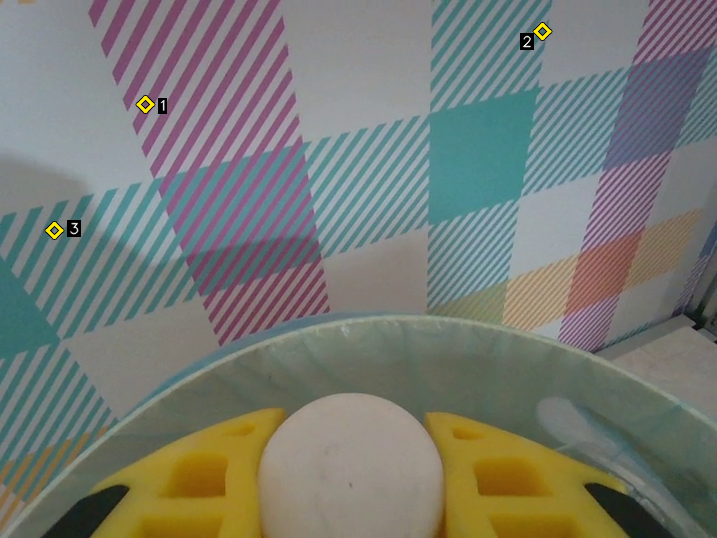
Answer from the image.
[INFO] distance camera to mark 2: 11.2 in.
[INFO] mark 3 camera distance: 9.3 in.
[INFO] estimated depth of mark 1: 8.7 in.
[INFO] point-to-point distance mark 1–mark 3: 3.4 in.
